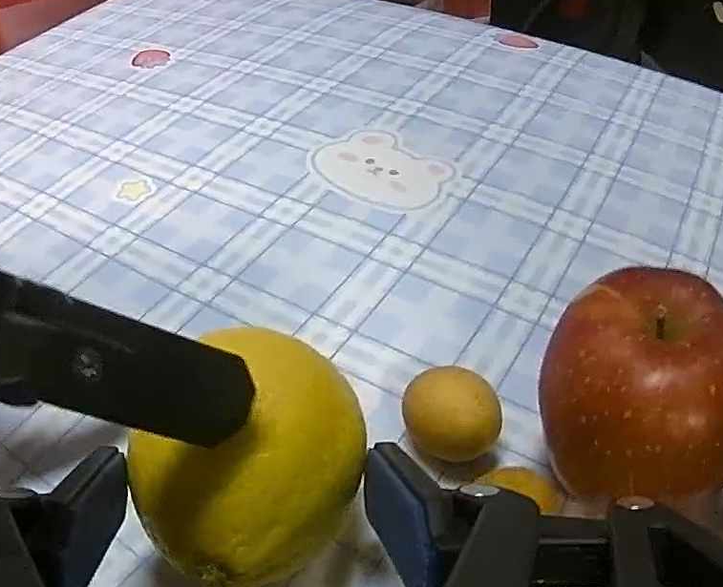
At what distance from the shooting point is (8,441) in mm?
198

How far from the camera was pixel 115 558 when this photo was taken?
17.0 cm

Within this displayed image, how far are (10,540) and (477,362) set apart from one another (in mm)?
162

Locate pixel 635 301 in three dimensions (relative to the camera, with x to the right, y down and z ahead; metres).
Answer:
(0.064, 0.002, 0.158)

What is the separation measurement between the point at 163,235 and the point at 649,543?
0.23 meters

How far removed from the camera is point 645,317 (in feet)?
0.50

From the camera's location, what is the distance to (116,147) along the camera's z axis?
0.32 metres

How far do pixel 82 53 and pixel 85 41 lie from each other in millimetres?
25

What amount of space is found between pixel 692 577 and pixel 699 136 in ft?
0.97

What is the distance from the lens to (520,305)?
9.31 inches

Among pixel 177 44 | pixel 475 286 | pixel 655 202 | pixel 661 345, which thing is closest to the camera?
pixel 661 345

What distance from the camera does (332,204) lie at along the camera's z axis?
28.2 centimetres

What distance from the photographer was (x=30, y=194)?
0.30 m

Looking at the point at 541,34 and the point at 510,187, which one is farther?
the point at 541,34

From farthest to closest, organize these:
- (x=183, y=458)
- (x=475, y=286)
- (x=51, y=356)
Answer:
(x=475, y=286)
(x=183, y=458)
(x=51, y=356)

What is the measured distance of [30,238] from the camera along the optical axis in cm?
27.3

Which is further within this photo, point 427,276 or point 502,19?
point 502,19

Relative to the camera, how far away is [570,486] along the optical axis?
0.512ft

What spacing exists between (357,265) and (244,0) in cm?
30.0

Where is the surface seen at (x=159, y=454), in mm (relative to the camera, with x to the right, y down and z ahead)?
(-37, 30, 127)

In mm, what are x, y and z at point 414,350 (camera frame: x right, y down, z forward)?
(17, 18, 223)

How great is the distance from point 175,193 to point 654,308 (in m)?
0.20

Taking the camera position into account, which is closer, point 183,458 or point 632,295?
point 183,458
